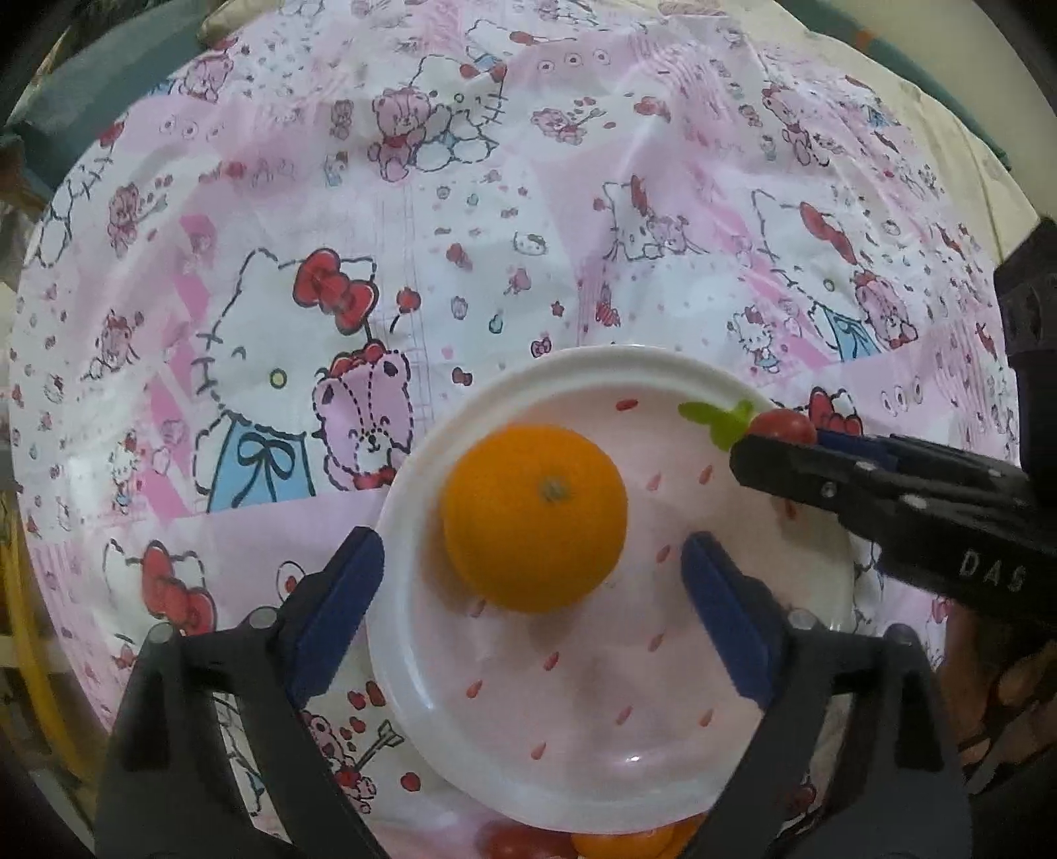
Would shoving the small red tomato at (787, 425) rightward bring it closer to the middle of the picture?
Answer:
No
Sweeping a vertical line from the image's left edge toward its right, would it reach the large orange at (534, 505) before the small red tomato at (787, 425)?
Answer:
Yes
